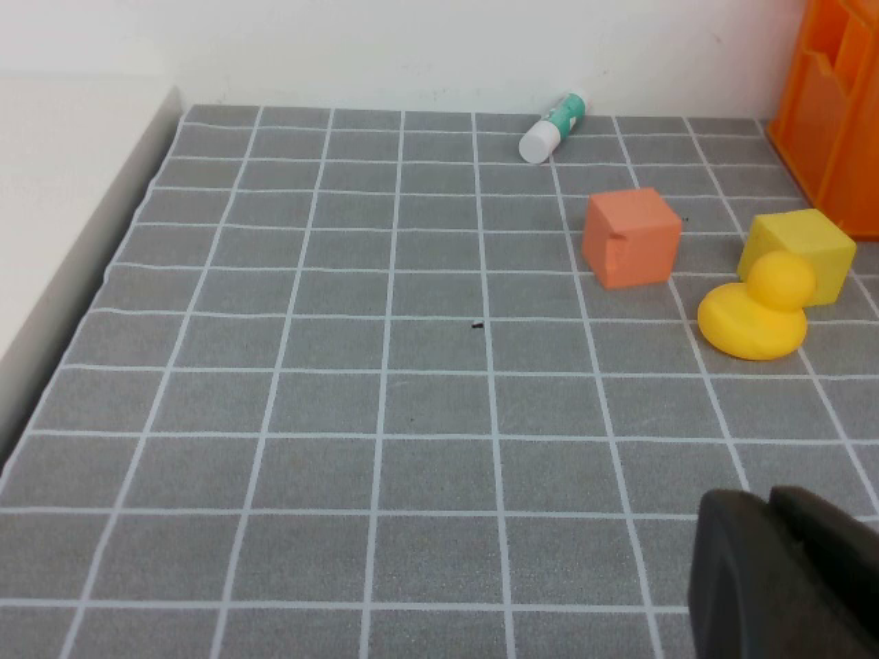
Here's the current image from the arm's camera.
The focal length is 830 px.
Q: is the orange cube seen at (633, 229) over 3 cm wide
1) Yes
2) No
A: 1
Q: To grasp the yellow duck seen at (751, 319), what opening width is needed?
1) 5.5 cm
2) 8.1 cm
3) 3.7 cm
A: 3
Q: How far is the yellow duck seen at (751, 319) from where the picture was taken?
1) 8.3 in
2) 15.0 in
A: 2
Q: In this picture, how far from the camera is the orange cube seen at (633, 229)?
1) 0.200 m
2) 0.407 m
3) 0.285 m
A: 2
